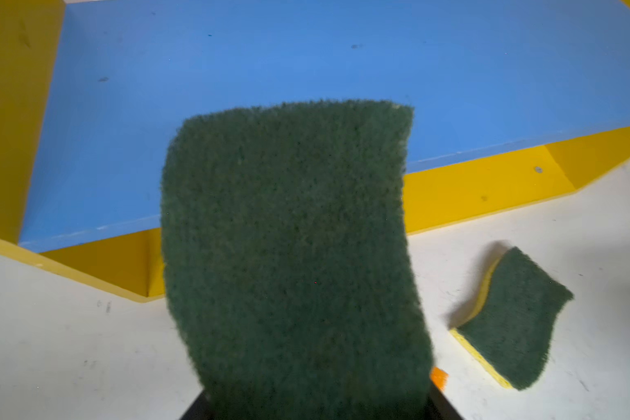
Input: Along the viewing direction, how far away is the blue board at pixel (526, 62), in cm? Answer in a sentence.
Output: The depth of the blue board at pixel (526, 62) is 22.1 cm.
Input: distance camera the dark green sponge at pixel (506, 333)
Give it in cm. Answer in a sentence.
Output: The dark green sponge at pixel (506, 333) sits 25.2 cm from the camera.
